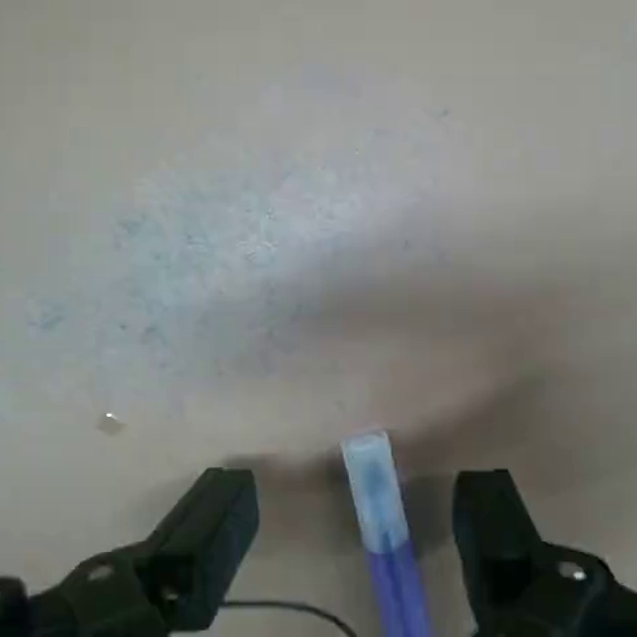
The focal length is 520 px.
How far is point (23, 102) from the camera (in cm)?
15.8
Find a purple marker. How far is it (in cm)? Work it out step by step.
Location: (368, 457)
Opposite edges: (364, 542), (408, 533)
Size in pixels = sqrt((408 - 364)^2 + (542 - 533)^2) = 45 px
Physical size ≈ 1.4 cm
Distance from the camera = focal length * physical size / size in pixels = 520 * 1.4 / 45 = 16.2 cm
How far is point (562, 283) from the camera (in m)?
0.165
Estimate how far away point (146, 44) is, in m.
0.157
